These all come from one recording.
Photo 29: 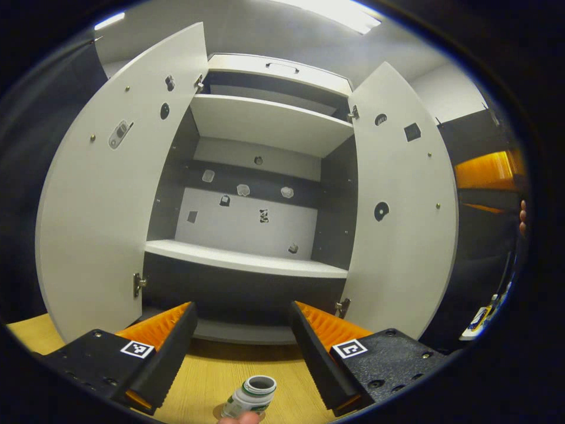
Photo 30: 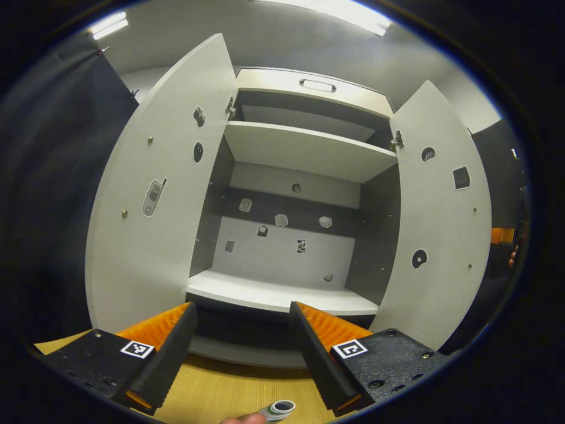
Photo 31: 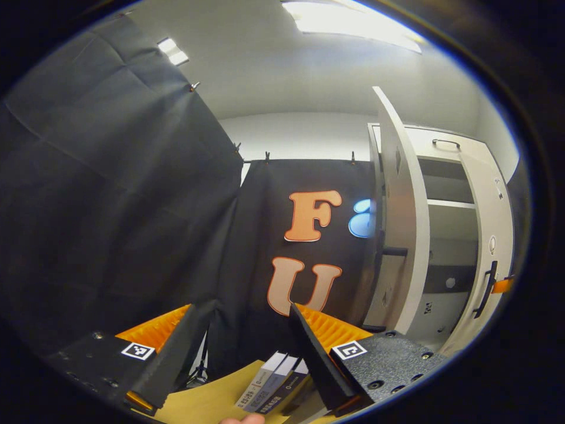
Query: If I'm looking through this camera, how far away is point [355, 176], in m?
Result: 0.971
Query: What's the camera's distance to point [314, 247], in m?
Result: 0.860
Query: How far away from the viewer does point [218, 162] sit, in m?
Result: 0.848
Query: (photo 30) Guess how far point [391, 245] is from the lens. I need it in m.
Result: 0.429
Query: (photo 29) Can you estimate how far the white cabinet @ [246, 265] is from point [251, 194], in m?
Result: 0.339
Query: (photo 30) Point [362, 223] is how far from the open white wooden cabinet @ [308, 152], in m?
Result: 0.331
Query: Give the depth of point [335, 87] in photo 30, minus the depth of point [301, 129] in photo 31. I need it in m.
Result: -1.540
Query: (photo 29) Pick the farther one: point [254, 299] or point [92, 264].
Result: point [254, 299]
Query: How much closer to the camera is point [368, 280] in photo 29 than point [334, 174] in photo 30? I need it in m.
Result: 0.303
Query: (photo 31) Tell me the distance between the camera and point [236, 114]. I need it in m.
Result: 2.405
